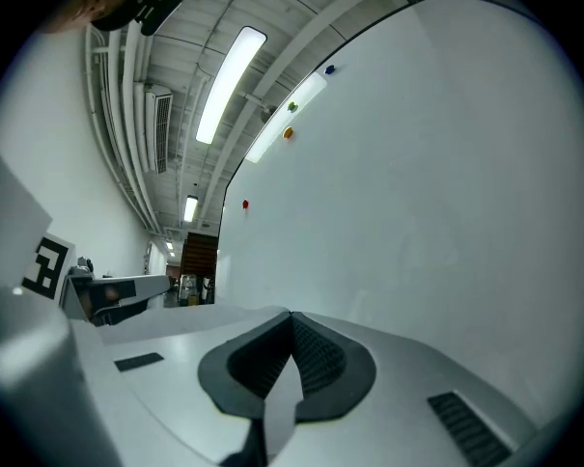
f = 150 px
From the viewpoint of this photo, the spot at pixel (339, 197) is 7 in away.
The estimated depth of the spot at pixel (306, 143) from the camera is 9 in.
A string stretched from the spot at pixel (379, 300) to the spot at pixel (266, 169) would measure 14 in.
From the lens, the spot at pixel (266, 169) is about 14 in away.
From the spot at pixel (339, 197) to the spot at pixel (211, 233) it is 181 in.
